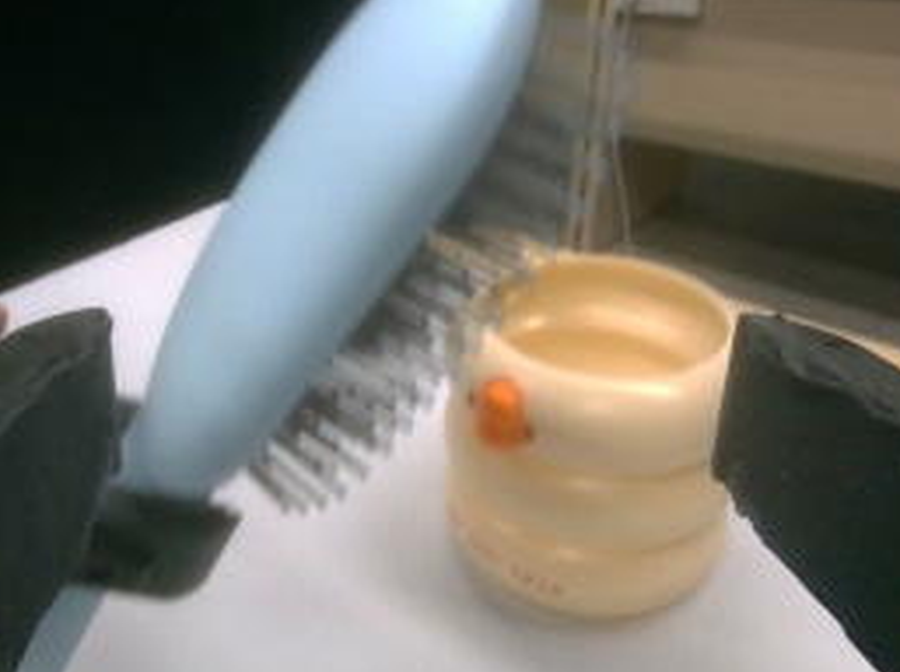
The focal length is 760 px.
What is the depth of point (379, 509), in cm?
31.7
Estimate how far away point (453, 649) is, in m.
0.259
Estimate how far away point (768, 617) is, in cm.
26.3
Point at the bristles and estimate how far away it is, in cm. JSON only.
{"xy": [393, 365], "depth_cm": 13.0}
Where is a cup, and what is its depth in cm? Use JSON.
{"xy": [597, 456], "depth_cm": 22.6}
